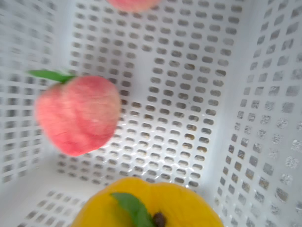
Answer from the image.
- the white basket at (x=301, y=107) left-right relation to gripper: right
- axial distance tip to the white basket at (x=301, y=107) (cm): 4
